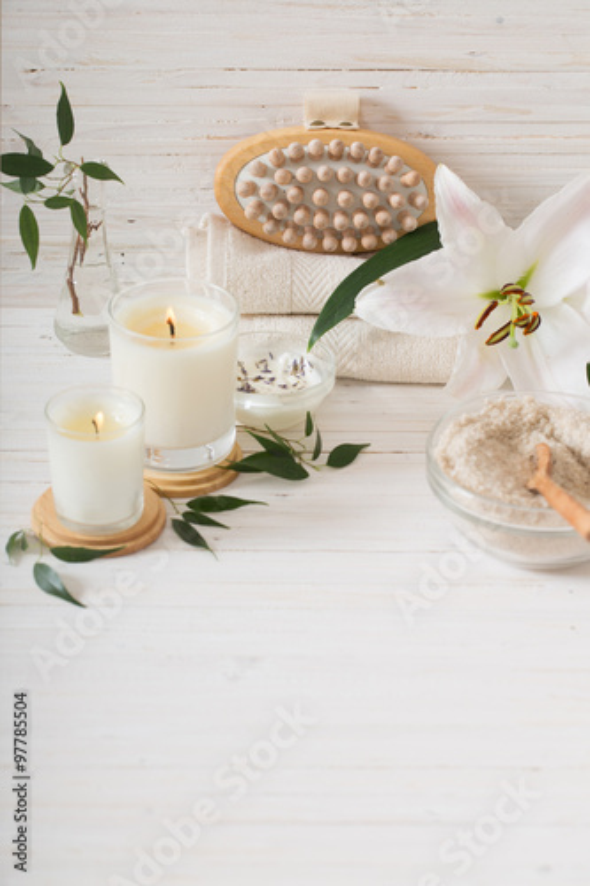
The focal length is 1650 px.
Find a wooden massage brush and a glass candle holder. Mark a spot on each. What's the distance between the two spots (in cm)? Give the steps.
Wooden massage brush: at (326, 188), depth ≈ 110.5 cm
Glass candle holder: at (179, 367), depth ≈ 97.2 cm
Offset across the image ≈ 15.5 cm
Depth offset = 110.5 - 97.2 = 13.3 cm
Total distance = √(offset across the image² + depth offset²) = √(15.5² + 13.3²) = 20.4 cm
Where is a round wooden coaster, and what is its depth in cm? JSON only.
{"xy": [100, 543], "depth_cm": 95.0}
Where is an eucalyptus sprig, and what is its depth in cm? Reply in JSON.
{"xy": [295, 454], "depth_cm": 103.5}
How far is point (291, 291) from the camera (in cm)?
110.7
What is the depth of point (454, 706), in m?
0.870
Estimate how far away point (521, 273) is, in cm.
103.6
